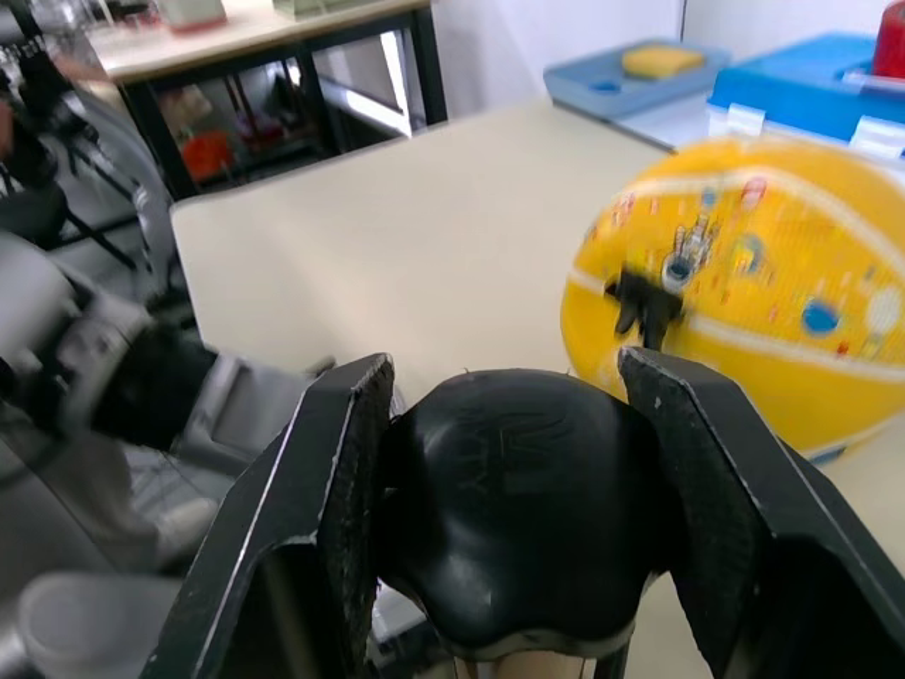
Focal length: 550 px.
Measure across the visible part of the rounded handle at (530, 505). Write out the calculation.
Actual size ≈ 4.0 cm
Edge pixels: (530, 369), (530, 650)
Apparent size = 650 − 369 = 281 px
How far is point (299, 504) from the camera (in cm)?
6.0
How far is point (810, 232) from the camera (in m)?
0.22
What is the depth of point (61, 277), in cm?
25.5
